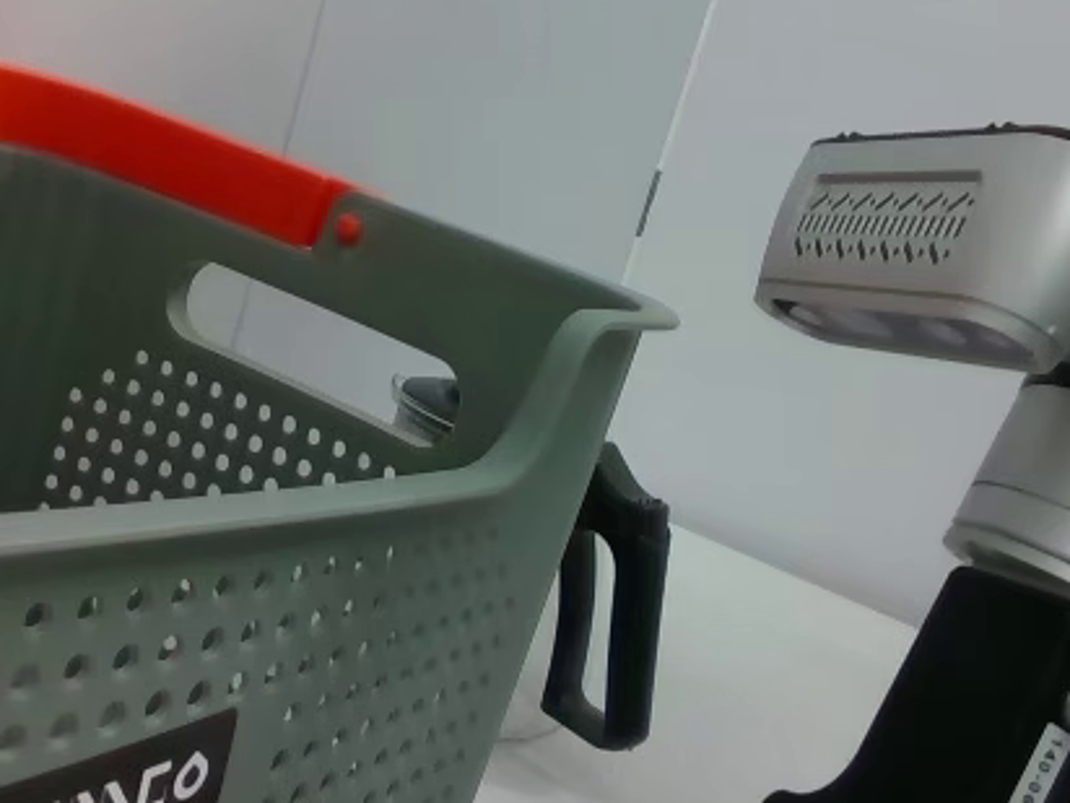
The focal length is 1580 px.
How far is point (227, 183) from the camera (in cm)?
48.7
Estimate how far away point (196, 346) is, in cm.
49.4
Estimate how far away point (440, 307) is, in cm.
44.4
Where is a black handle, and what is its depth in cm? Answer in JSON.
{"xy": [616, 513], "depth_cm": 55.5}
